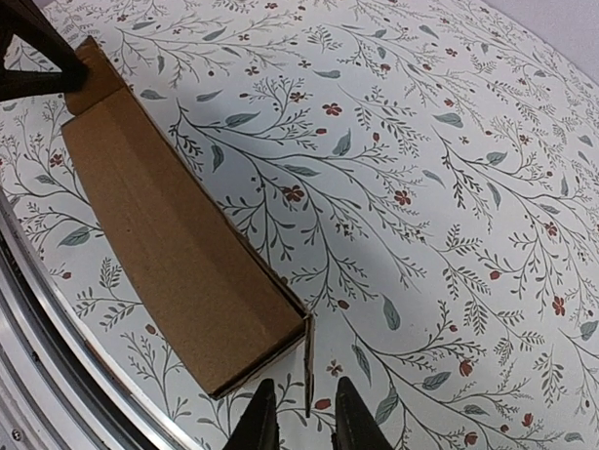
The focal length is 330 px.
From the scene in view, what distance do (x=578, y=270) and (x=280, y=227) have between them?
0.289 meters

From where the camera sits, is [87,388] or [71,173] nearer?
[87,388]

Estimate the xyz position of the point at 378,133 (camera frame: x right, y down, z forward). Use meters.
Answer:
(0.071, -0.082, 0.286)

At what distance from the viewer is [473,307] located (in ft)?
0.749

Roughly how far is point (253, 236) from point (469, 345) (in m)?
0.183

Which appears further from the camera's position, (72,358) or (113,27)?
(113,27)

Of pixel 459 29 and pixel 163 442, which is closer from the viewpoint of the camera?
pixel 163 442

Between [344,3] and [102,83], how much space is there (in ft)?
1.148

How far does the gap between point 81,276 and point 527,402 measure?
369 mm

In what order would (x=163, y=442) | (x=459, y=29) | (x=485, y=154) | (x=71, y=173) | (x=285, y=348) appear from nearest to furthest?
(x=285, y=348)
(x=163, y=442)
(x=71, y=173)
(x=485, y=154)
(x=459, y=29)

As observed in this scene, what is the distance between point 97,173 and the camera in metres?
0.148

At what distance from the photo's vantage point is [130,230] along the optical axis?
0.448 feet

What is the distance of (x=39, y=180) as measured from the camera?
0.250 meters

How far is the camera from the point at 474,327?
222mm

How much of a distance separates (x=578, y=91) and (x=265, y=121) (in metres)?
0.477

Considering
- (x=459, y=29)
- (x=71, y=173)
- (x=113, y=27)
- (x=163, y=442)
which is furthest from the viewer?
(x=459, y=29)

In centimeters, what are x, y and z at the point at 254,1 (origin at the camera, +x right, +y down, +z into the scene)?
(-6.0, -29.2, 36.6)

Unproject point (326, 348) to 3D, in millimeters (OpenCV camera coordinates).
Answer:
(18, 83, 214)

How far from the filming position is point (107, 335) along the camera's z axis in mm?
206

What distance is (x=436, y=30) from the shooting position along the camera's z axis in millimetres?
366

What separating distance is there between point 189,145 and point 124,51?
0.186m

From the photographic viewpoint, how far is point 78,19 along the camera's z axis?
35.6cm

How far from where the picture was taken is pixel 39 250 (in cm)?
22.4
